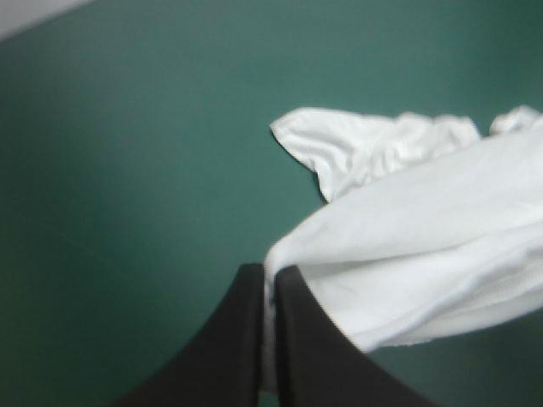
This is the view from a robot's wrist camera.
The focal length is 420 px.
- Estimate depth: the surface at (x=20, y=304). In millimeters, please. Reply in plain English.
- Somewhere near 420 millimeters.
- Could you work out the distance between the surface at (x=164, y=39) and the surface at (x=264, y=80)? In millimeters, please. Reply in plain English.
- roughly 139 millimeters
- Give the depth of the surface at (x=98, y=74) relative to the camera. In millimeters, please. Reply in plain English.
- Looks like 503 millimeters.
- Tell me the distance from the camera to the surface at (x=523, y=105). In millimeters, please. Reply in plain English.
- 508 millimeters from the camera.
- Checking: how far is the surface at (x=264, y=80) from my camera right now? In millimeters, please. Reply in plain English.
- 507 millimeters, roughly.
